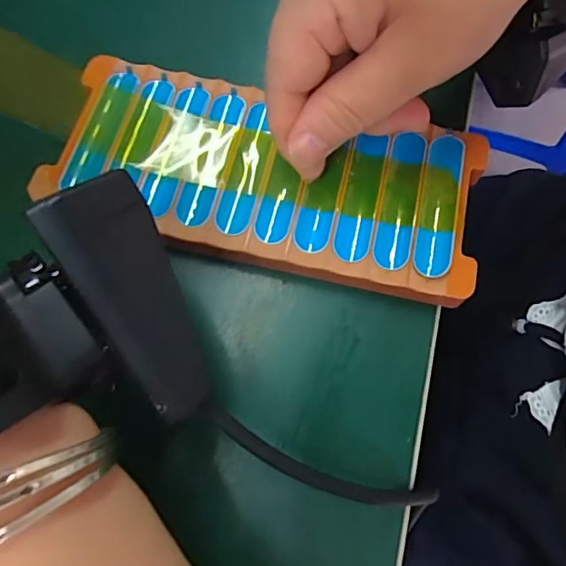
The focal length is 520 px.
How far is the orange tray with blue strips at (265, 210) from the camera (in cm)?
20.8
